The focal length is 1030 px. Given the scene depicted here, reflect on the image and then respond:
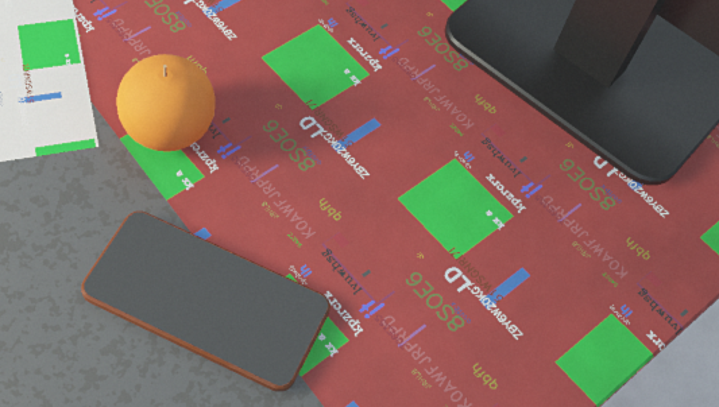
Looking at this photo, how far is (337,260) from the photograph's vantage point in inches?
28.47

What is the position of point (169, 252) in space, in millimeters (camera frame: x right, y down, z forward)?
(-130, 34, 698)

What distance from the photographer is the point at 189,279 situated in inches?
27.17

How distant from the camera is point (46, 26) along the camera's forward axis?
0.793 meters

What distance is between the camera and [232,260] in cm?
70.2

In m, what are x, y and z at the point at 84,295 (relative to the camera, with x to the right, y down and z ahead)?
(-0.182, 0.061, 0.676)

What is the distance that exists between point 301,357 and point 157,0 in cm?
32.9

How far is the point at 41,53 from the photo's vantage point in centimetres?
77.9

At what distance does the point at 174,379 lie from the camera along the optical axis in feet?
2.171

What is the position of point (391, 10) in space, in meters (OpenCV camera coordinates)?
(0.027, -0.161, 0.850)

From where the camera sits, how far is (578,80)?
0.824 meters

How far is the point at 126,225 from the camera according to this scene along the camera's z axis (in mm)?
704

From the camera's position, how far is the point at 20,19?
2.602 feet
